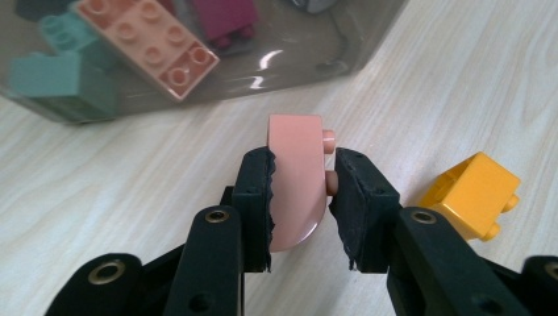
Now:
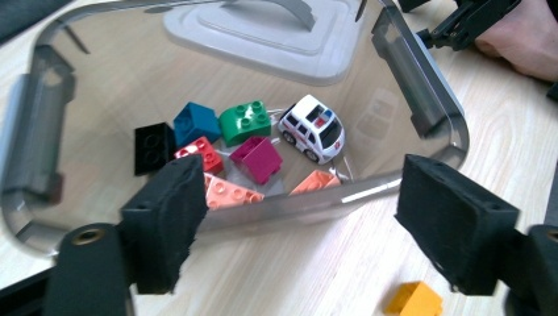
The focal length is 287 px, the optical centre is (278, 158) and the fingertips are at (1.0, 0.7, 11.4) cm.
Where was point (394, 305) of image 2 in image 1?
[429, 198]
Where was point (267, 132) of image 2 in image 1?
out of view
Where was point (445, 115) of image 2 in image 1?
out of view
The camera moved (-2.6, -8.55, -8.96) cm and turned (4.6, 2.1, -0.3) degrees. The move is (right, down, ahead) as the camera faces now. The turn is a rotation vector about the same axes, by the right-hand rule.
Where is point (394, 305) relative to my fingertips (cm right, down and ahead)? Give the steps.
In image 1: (429, 198)
Lens distortion: small
With the camera's turn undone = (429, 198) rotated by (-4.6, -2.1, 0.3) degrees = (418, 222)
Shift in y = 222 - 305 = -83 px
Pixels from centre = 222 - 158 = 64 px
Depth = (focal length * move down - pixels from centre * move ahead) / shift = (287 * (-8.55) - 64 * (-8.96)) / (-83) = (-2453.85 - (-573.44)) / (-83) = -1880.41 / (-83) = 22.7 cm
Right of the camera = (x - centre x) * depth / focal length = (394 - 278) * 22.7 / 287 = 9.2 cm
Down from the camera = (y - centre y) * depth / focal length = (305 - 158) * 22.7 / 287 = 11.6 cm
From the fingertips = (right, down, depth) - fingertips = (9.2, 11.6, 22.7) - (1.0, 0.7, 11.4) = (8.2, 10.9, 11.3) cm
Between the fingers? no
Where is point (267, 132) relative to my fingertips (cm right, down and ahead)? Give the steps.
In image 1: out of view, so can't triangulate
Depth by eye: about 28.4 cm
Right of the camera = (x - centre x) * depth / focal length = (267 - 278) * 28.4 / 287 = -1.1 cm
Down from the camera = (y - centre y) * depth / focal length = (132 - 158) * 28.4 / 287 = -2.6 cm
From the fingertips = (right, down, depth) - fingertips = (-1.1, -2.6, 28.4) - (1.0, 0.7, 11.4) = (-2.1, -3.3, 17.0) cm
Between the fingers? no
